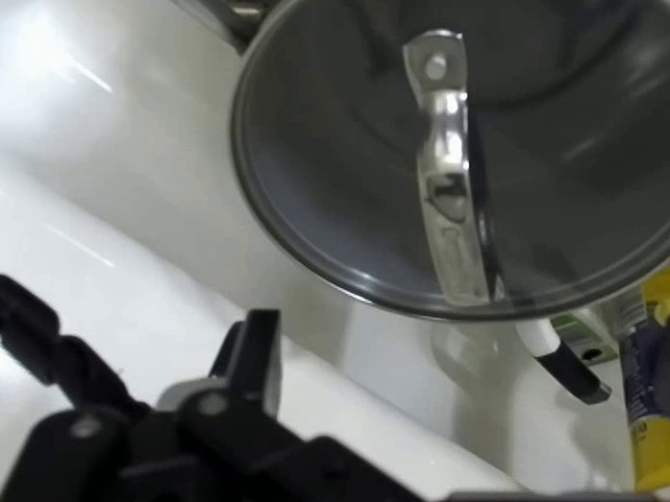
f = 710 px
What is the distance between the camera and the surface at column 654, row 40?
19.8 cm.
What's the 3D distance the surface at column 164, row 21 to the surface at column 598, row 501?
35.7 cm.
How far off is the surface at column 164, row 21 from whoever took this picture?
38.8 cm.
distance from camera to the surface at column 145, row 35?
38.6 cm.
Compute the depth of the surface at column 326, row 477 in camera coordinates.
8.9 cm.
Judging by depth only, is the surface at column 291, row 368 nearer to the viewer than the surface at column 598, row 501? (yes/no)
No.
